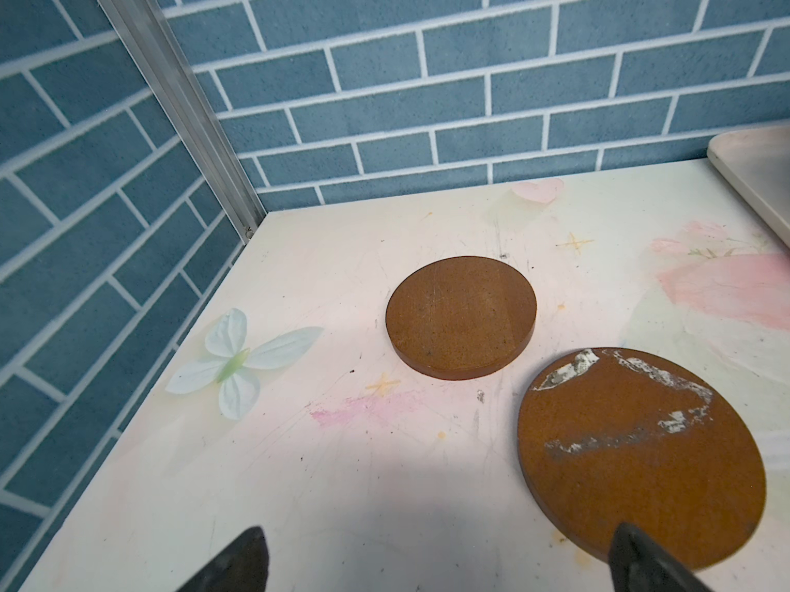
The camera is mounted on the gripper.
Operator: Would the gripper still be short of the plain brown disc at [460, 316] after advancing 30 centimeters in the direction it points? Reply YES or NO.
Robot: NO.
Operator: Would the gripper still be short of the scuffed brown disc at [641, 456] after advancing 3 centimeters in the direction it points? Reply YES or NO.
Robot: YES.
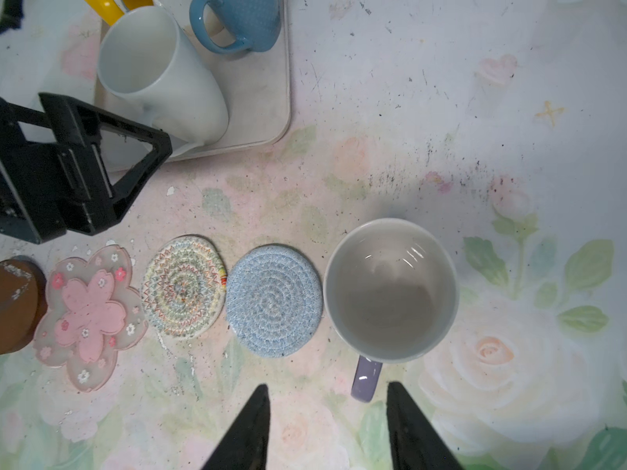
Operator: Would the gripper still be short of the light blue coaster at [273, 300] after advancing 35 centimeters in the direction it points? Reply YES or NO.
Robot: NO.
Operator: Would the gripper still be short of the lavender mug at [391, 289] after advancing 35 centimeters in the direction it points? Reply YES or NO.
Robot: NO.
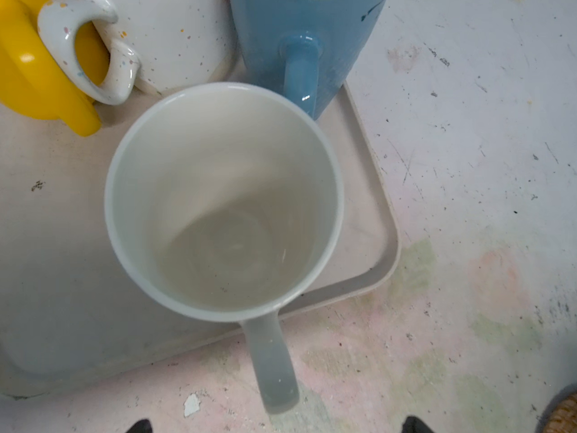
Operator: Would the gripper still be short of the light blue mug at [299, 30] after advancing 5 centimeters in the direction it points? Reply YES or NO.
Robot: YES.
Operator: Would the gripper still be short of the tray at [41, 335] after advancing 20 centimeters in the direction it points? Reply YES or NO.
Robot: NO.
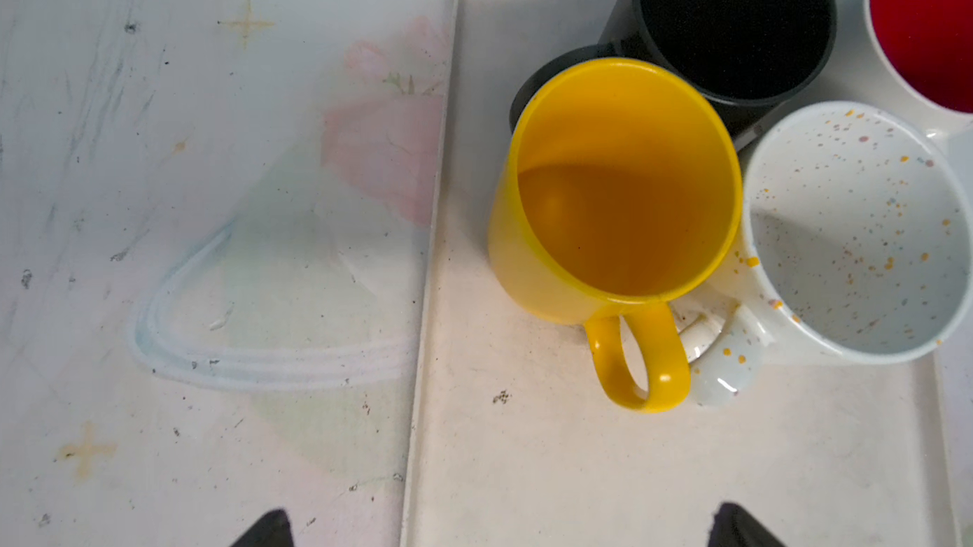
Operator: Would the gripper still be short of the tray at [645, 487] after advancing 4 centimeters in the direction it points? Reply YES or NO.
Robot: YES.
